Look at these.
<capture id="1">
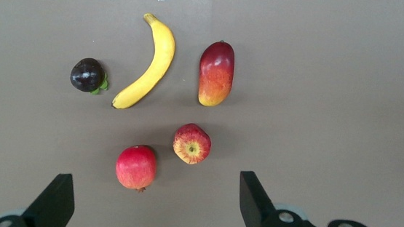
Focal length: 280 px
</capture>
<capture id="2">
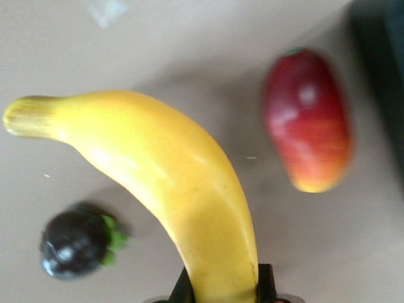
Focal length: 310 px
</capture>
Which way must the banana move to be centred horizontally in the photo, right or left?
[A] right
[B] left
[A] right
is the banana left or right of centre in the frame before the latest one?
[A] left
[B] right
[A] left
